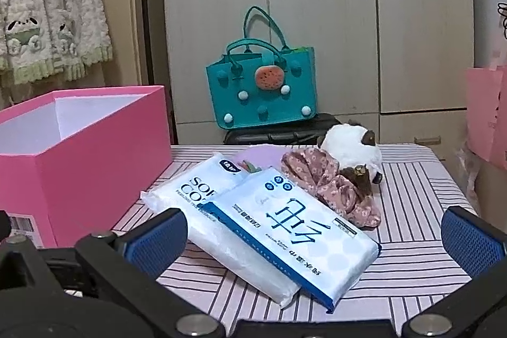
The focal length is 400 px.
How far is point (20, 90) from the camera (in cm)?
101.2
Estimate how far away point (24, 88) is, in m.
1.031
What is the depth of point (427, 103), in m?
1.342
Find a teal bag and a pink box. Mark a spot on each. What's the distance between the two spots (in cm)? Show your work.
Teal bag: at (266, 86), depth: about 109.5 cm
Pink box: at (67, 160), depth: about 28.5 cm
Difference across the image: about 15.7 cm
Depth difference = 109.5 - 28.5 = 81.0 cm
Distance = sqrt(difference across the image^2 + depth difference^2) = sqrt(15.7^2 + 81.0^2) = 82.5 cm
